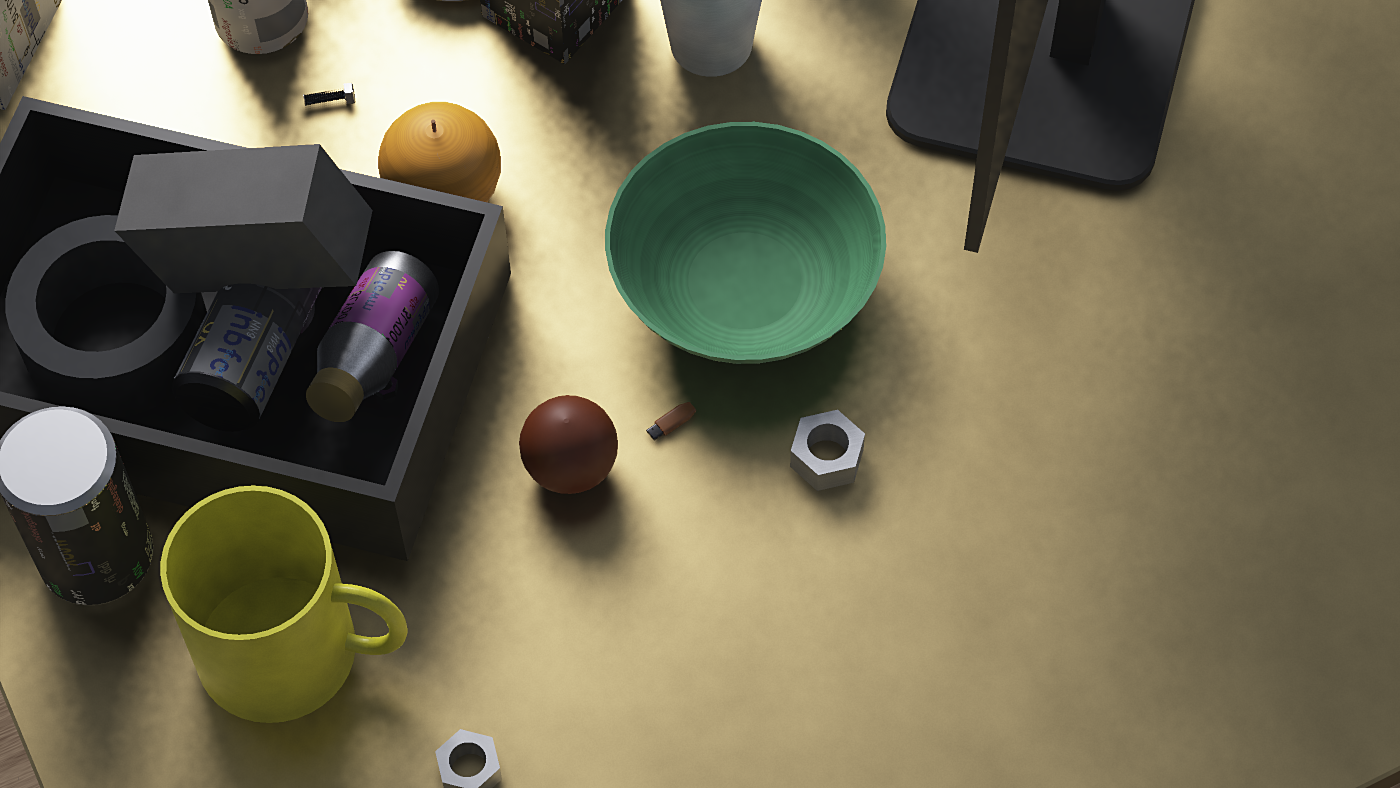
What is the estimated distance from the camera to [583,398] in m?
1.61

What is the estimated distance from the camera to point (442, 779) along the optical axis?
60.00 inches

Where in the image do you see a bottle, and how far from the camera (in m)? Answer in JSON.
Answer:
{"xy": [371, 334], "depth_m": 1.605}

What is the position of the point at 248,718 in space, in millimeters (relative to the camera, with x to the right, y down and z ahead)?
(-251, 180, 1558)

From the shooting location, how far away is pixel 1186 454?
1637mm

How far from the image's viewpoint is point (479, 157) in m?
1.67

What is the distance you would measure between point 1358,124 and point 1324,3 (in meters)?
0.09

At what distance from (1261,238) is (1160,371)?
116 mm

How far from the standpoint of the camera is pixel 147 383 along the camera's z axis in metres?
1.63

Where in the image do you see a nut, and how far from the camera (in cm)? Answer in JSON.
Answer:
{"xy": [829, 431], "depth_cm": 163.4}

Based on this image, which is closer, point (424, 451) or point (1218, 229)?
point (424, 451)

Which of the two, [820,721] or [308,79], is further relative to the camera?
[308,79]

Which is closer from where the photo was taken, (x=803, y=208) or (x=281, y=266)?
(x=281, y=266)

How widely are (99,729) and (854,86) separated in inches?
24.04

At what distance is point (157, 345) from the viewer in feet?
5.31

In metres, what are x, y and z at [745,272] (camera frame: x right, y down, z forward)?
(0.027, -0.073, 1.695)

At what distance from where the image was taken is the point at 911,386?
1661 millimetres

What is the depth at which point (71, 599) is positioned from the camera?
1586mm

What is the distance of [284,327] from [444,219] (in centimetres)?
11.6
